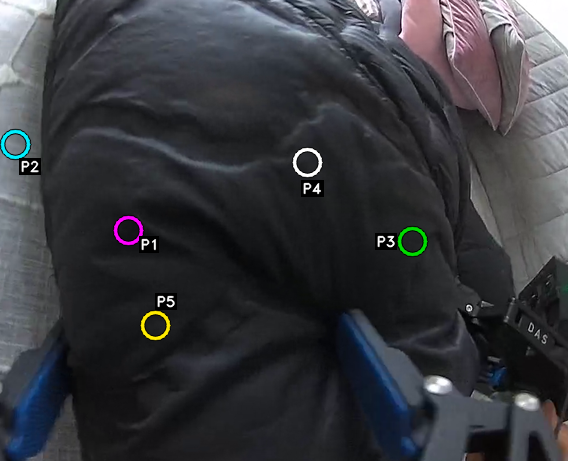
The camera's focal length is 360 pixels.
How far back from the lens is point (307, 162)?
98 millimeters
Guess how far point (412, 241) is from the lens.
108 millimeters
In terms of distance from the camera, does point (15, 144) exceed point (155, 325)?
yes
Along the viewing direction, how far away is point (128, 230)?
74 millimeters
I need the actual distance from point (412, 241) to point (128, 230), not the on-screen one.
84 millimeters
